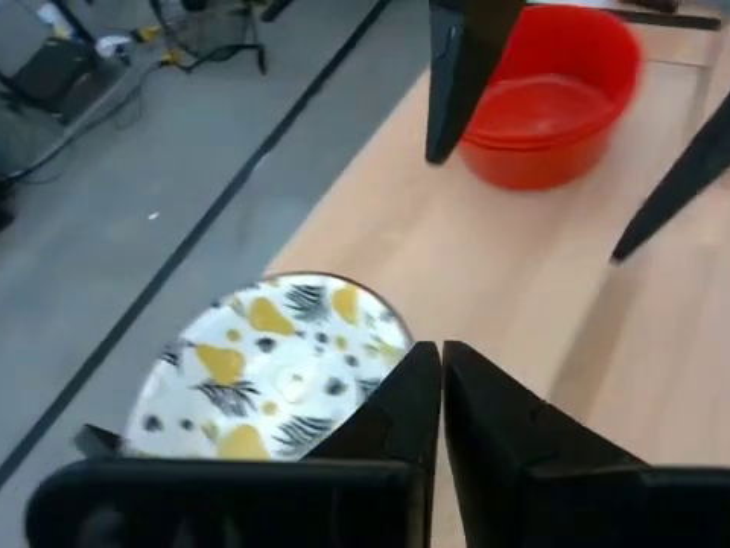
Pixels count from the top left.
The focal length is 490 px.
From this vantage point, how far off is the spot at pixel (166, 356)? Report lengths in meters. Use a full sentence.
The spot at pixel (166, 356) appears at a camera distance of 0.209 meters.

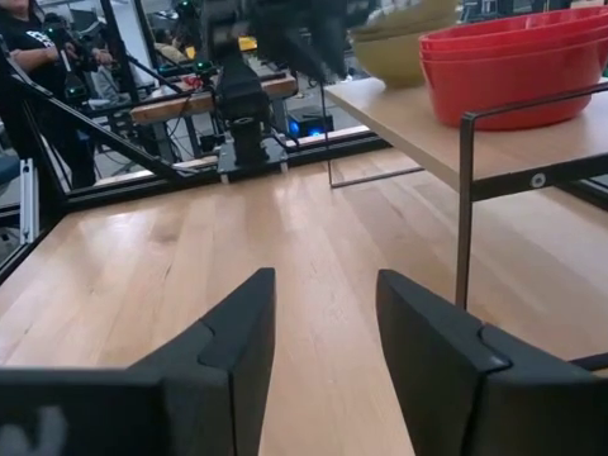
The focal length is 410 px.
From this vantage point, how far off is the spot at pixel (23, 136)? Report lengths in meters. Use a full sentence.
The spot at pixel (23, 136) appears at a camera distance of 0.710 meters.

